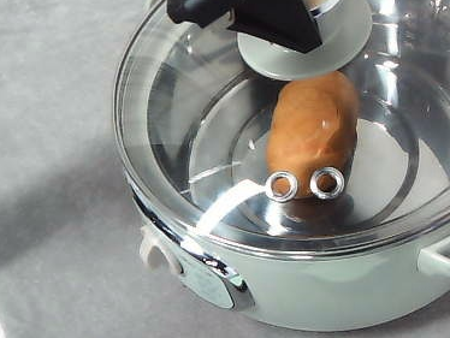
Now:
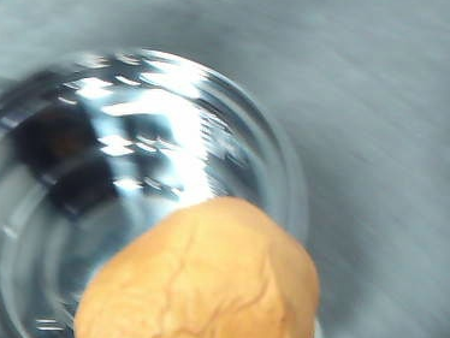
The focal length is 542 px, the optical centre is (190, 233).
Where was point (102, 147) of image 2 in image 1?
hidden
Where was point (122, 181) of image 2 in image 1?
hidden
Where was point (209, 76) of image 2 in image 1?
out of view
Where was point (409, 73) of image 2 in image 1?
out of view
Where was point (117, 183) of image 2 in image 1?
hidden
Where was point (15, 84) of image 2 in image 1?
out of view
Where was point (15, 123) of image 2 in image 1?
hidden
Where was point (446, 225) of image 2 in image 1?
out of view
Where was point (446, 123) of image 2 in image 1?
out of view
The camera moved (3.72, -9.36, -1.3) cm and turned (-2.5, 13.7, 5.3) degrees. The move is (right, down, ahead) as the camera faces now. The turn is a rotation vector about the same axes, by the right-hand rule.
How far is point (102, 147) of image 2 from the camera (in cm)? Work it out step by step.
In image 1: hidden, so can't triangulate
Estimated depth: about 41.7 cm
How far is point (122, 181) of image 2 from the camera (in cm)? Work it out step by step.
In image 1: hidden, so can't triangulate
Estimated depth: about 43.5 cm
